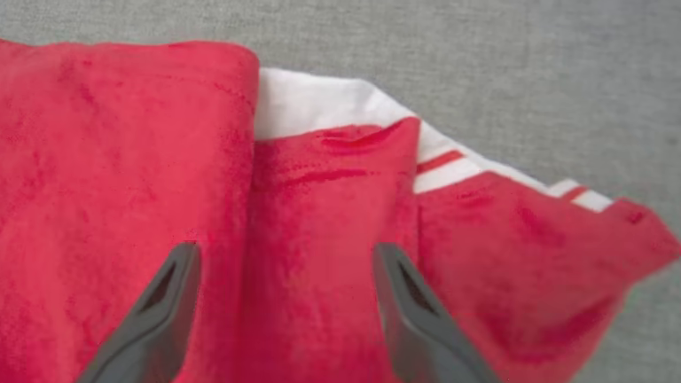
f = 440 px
depth of the point at (579, 129)
Answer in inches. Number only.
Answer: 5.8
How far is the point at (284, 223) away from the point at (324, 217), in inches? Number only.
Answer: 0.5
Range to the point at (597, 367), in inches? Number only.
Answer: 5.1
i need the depth for the point at (165, 355)
Answer in inches. Number only.
Answer: 3.0
Next, the distance between the point at (340, 103) and the point at (223, 145). Answer in inches. Number only.
Answer: 1.6
How far back from the lens is the point at (223, 145), in inches? Number only.
Answer: 5.0
In the actual world, the point at (579, 129) is how far from the point at (165, 355), in inches? Number only.
Answer: 5.5
I need to know if the point at (340, 103) is closer than 2 in to the camera.
Answer: No.
